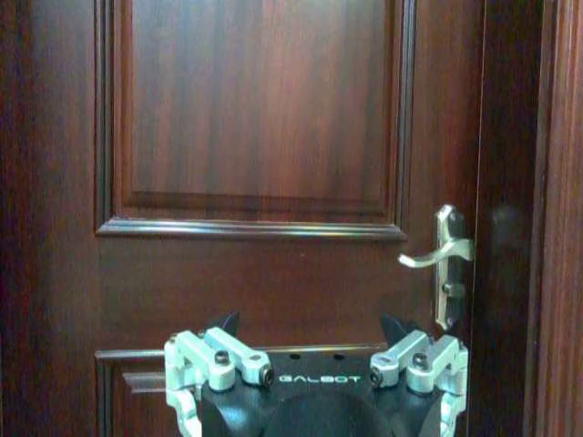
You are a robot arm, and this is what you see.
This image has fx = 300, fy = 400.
Checking: how far is the spot at (457, 289) from my camera right now? [mm]
Answer:
456
What's the as-the-crow-flies distance from the spot at (318, 267) to the spot at (106, 404)? [mm]
Answer:
341
Report the depth value at the spot at (106, 404). [mm]
Answer:
423
Kindly provide the distance between the spot at (390, 244) and the spot at (279, 284). [mm]
Answer:
180
Can you tell how far the spot at (318, 267) is from the camera? [mm]
Answer:
456
